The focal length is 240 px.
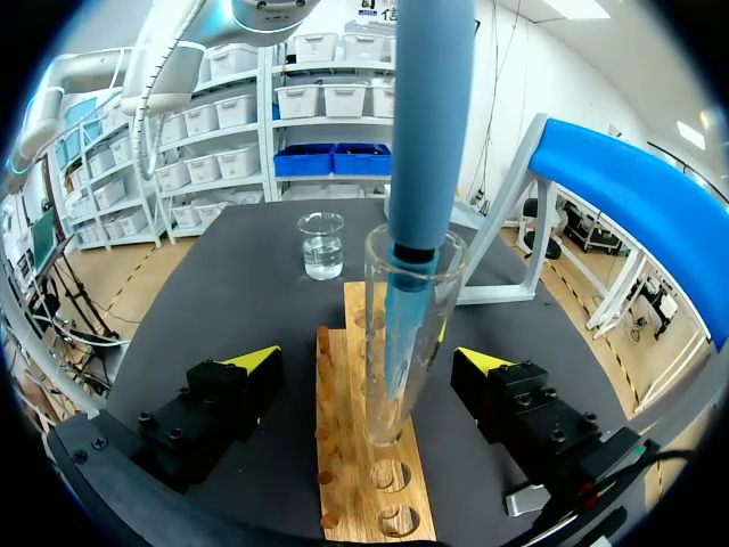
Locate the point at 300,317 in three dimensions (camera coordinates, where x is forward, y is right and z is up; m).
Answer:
(0.294, -0.089, -0.065)

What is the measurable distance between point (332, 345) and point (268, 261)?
218mm

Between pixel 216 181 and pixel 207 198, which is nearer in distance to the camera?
pixel 216 181

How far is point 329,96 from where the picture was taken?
4.086 ft

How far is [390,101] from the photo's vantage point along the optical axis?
132.0 cm

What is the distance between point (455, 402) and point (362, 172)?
5.295 feet

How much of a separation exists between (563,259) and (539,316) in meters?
2.385

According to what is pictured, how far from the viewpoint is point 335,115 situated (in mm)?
1356

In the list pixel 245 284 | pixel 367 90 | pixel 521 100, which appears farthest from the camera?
pixel 521 100

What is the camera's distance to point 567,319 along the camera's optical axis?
0.955ft

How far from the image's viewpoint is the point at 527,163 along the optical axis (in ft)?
0.660

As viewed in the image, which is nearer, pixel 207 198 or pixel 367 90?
pixel 367 90

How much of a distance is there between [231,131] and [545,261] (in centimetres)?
287.5

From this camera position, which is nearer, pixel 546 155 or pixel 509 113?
pixel 546 155

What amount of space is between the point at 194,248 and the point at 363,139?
1.957 m

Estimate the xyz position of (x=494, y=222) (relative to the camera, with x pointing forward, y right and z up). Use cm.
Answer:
(24.8, 14.5, 5.0)

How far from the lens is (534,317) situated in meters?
0.299

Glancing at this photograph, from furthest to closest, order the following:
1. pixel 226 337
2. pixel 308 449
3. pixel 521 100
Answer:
pixel 521 100, pixel 226 337, pixel 308 449

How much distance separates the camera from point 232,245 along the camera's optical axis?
1.387 ft

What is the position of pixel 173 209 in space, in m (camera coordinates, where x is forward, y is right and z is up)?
(1.645, -1.829, 0.532)

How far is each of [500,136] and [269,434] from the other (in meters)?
2.799

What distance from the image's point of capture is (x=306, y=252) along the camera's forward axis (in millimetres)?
331

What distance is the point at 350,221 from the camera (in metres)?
0.516
